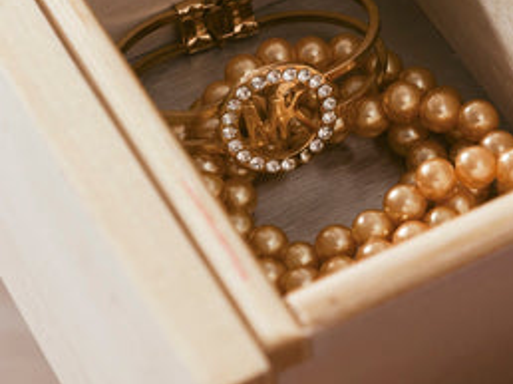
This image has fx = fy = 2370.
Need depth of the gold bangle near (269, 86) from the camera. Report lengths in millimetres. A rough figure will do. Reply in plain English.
I'd estimate 617 millimetres.
